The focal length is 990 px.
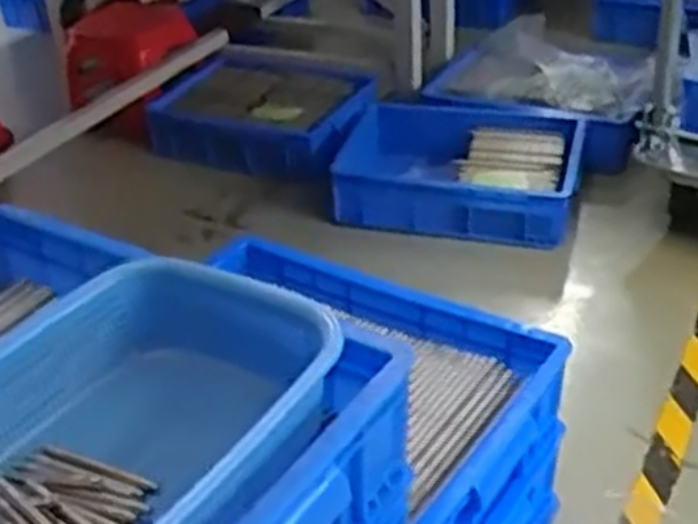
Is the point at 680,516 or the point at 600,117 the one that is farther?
the point at 600,117

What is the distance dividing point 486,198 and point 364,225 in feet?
0.670

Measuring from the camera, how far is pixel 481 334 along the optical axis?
38.51 inches

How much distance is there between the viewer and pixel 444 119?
182.3cm

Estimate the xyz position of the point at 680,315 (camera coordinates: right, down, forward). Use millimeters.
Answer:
(482, 77, 1488)

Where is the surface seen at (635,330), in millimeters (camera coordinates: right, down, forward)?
(413, 99, 1469)

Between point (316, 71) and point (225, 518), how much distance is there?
153.5 cm

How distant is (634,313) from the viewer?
1.497 meters

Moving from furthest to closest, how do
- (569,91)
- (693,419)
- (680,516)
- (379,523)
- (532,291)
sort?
(569,91) > (532,291) > (693,419) > (680,516) > (379,523)

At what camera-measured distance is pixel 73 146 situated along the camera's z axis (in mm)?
1725

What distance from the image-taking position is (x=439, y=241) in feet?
5.405

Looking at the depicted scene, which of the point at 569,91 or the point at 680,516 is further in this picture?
the point at 569,91

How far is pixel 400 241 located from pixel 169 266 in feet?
3.270

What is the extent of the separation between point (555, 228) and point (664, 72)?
31.3 cm

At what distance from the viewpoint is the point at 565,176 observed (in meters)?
1.681

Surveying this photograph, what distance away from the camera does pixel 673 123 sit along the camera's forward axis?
1585 millimetres

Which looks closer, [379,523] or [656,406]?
[379,523]

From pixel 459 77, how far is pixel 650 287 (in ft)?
2.178

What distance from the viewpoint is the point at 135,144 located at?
179.6 cm

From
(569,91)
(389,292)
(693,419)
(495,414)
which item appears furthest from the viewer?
(569,91)

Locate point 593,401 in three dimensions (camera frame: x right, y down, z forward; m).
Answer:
(0.330, 0.189, 1.370)

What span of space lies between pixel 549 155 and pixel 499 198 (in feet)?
0.518

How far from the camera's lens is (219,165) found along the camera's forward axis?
70.38 inches
